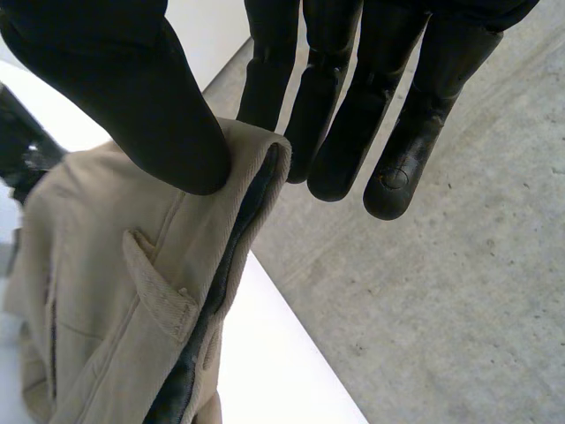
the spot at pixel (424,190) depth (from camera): 701 millimeters
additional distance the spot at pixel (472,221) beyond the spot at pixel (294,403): 96 millimeters
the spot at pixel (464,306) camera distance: 641 millimeters
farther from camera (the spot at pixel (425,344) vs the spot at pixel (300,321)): The spot at pixel (300,321)
